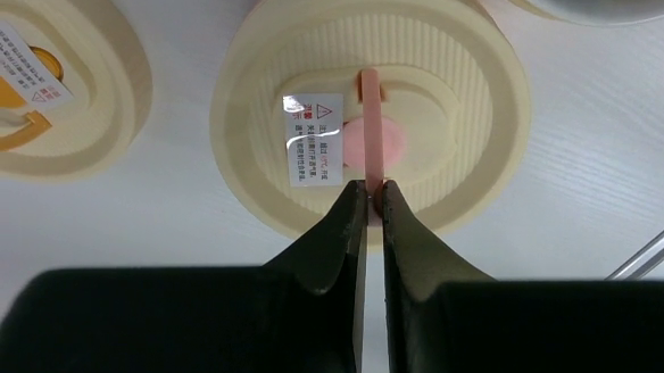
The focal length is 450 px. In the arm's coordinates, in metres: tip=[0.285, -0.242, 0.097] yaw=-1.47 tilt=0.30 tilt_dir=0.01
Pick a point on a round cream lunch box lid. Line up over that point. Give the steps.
Round cream lunch box lid: at (54, 11)
Spot straight below the gripper: (371, 163)
Offset right in the picture ≈ -0.130 m
Offset up in the picture ≈ 0.043 m
Picture right, in the arm's axes = (cos(yaw), sin(yaw)) = (cos(-1.47), sin(-1.47)) = (0.101, -0.995)
Picture up, in the arm's axes = (-sin(yaw), cos(yaw)) = (0.995, 0.101)
Move = offset right · picture right + offset up · picture up = -0.130 · (0.101, -0.995) + 0.043 · (0.995, 0.101) = (0.030, 0.134) m
New position = tip + move = (0.285, -0.242) + (0.030, 0.134) = (0.315, -0.108) m
Distance to move = √(0.030² + 0.134²) = 0.137 m
Lined up already (within 0.02 m)? 0.137 ≥ 0.02, so no
